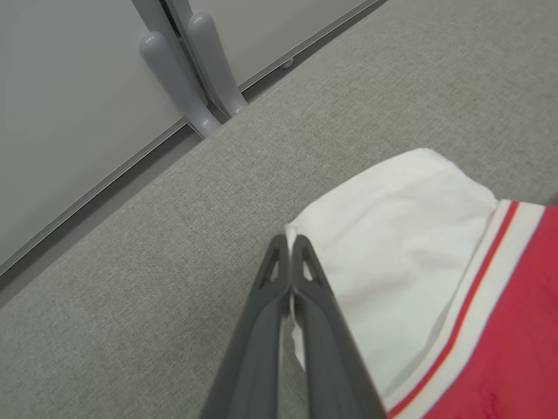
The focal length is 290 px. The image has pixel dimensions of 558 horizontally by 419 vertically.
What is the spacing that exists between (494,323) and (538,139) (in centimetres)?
11.9

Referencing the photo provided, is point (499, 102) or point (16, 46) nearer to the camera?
point (499, 102)

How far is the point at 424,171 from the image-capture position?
0.495 ft

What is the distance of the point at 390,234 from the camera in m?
0.145

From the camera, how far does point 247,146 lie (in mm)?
183

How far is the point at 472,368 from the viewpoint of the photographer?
0.119 m

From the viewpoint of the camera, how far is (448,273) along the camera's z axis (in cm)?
13.7

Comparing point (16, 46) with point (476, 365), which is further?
point (16, 46)

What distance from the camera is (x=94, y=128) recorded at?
410 millimetres

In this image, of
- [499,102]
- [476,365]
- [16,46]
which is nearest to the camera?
[476,365]

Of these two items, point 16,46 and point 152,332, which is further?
point 16,46

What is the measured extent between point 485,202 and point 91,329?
0.225 m

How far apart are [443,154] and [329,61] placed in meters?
0.103

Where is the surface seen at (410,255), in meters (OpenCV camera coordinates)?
(0.068, 0.024, 0.141)

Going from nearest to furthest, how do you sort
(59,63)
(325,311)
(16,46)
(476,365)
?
1. (325,311)
2. (476,365)
3. (16,46)
4. (59,63)

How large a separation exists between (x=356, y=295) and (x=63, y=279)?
168 mm

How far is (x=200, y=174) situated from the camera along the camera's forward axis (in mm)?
180

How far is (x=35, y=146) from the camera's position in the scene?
14.53 inches

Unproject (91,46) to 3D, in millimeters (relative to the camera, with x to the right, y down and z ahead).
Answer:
(-216, -188, 336)

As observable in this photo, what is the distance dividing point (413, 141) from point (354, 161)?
0.039 meters

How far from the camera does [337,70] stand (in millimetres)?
197

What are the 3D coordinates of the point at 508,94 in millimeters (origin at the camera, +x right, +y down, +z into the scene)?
(150, -76, 174)

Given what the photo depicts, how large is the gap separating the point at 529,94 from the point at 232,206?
20.6 centimetres
